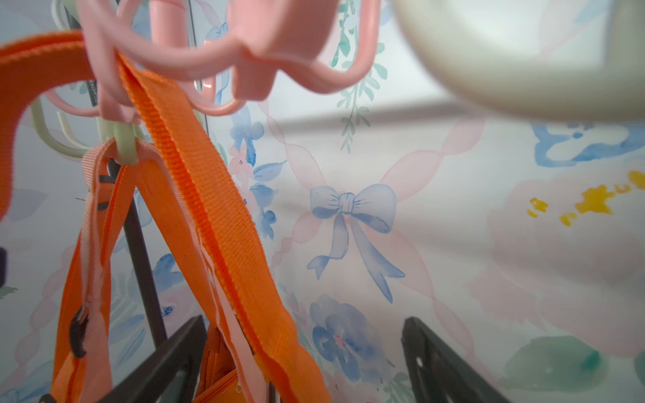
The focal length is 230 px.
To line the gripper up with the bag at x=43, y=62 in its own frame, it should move 8.1 centimetres to the left and 9.3 centimetres up.
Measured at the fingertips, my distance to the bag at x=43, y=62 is 12.4 centimetres.
